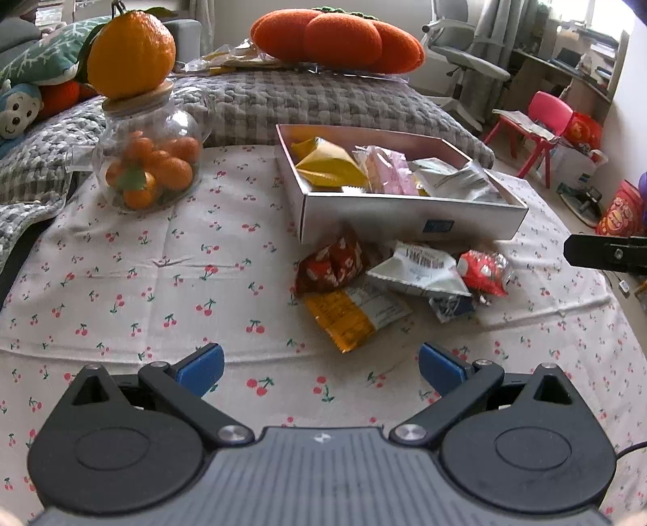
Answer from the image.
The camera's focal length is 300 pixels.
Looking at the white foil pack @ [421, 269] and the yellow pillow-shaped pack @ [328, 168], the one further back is the yellow pillow-shaped pack.
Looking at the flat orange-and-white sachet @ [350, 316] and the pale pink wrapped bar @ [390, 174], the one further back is the pale pink wrapped bar.
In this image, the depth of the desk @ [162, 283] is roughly 0.229 m.
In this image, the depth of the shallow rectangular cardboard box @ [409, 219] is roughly 0.242 m.
